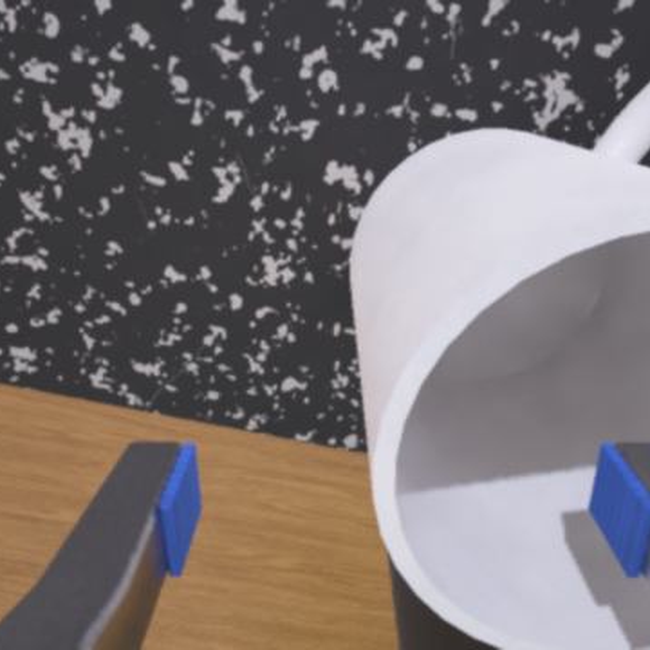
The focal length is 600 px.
Q1. Does the extended centerline of the gripper come within 3 cm of the mug at (636, 340)?
a. No
b. Yes
A1. a.

Q2. Would the gripper still be short of the mug at (636, 340) after advancing 3.5 cm in the direction it points?
a. No
b. Yes
A2. b.

Q3. Check the distance from my fingertips to pixel (78, 316).
a. 11.9 cm
b. 19.2 cm
A3. a.

